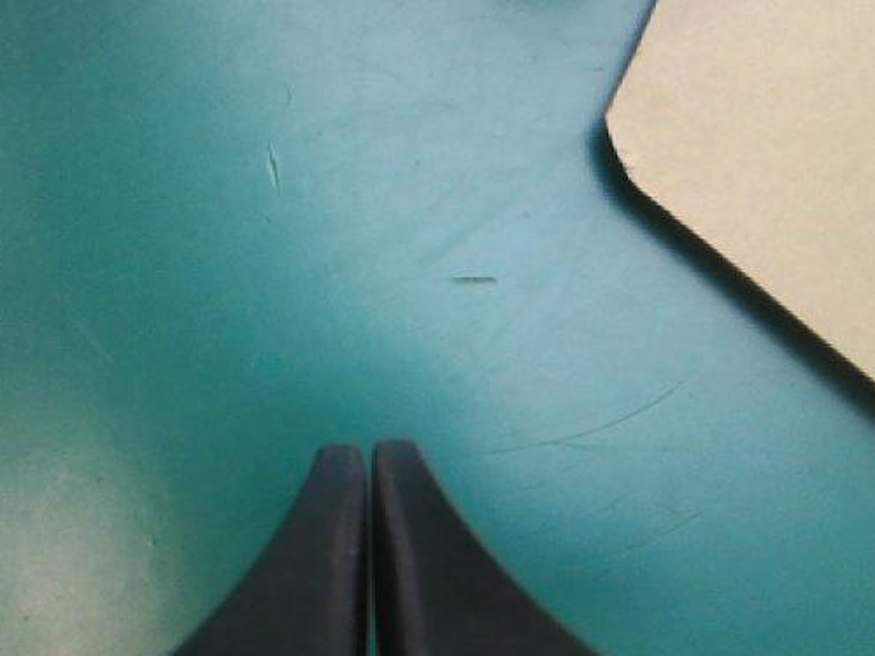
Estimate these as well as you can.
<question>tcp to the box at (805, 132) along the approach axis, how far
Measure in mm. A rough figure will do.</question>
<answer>84</answer>
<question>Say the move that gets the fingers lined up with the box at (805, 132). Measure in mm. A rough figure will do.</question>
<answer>94 to the right; 35 up</answer>
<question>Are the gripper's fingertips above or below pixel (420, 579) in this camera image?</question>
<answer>above</answer>
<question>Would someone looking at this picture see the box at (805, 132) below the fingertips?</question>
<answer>no</answer>
